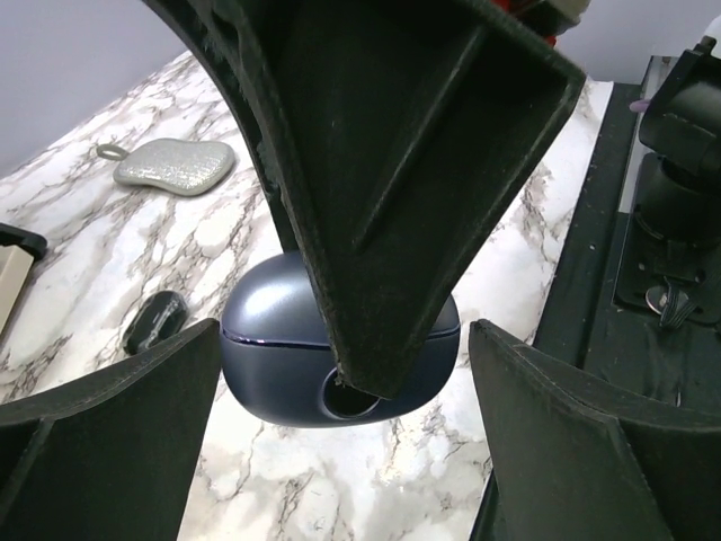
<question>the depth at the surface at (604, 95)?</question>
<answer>About 21 inches</answer>
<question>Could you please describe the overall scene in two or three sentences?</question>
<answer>A black gripper is in front of a shiny dark blue case with a seam around it, above a light tabletop. A grey pad with a small loop and a small glossy black object lie on the table behind it. Black mechanical equipment is visible along the right side, and part of a beige and black object shows at the left edge.</answer>
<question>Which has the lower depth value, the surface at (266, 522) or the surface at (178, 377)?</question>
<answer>The surface at (178, 377)</answer>
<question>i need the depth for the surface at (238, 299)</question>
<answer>About 4 inches</answer>
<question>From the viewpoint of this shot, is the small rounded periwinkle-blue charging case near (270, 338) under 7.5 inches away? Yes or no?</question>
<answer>Yes</answer>
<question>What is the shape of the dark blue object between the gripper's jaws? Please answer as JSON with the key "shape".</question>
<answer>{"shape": "rounded oval"}</answer>
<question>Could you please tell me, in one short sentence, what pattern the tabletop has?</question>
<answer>The tabletop has a white marble pattern with irregular grey and brownish veins.</answer>
